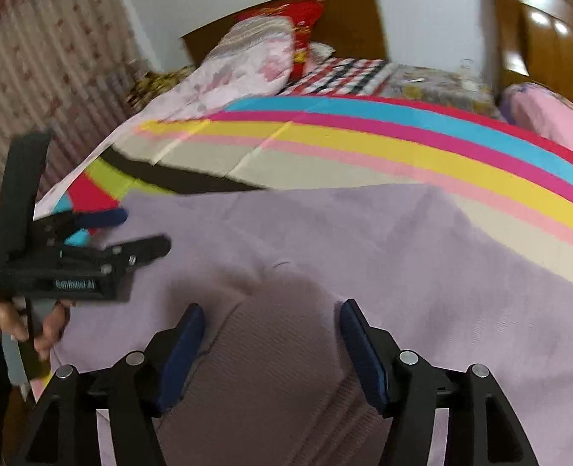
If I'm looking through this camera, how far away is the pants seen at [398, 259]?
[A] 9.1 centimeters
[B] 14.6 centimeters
[B] 14.6 centimeters
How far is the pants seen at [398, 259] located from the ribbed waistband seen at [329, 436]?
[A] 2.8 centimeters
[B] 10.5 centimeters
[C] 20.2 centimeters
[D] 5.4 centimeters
[B] 10.5 centimeters
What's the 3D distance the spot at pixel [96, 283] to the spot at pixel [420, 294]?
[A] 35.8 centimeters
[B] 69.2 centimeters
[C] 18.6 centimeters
[C] 18.6 centimeters
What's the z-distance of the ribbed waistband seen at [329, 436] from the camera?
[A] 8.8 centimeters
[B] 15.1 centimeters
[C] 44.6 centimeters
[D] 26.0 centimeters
[A] 8.8 centimeters
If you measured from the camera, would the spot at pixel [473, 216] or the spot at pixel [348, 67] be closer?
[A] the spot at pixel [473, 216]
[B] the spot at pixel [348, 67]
[A] the spot at pixel [473, 216]
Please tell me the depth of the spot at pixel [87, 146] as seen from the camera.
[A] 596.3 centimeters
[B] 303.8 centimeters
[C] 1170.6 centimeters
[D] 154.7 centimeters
[D] 154.7 centimeters
